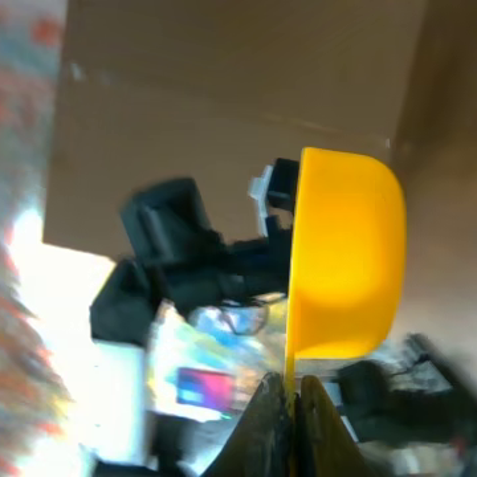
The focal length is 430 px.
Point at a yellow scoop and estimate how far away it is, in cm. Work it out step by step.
Pixel: (349, 236)
Endpoints: (340, 358), (356, 154)
Size in pixels = √((356 − 340)² + (358 − 154)²) = 205 px
Real size ≈ 5.2 cm
Distance = focal length × real size / size in pixels = 430 × 5.2 / 205 = 10.9 cm
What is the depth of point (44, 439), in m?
2.412
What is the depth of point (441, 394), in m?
0.537
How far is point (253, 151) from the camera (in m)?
1.011
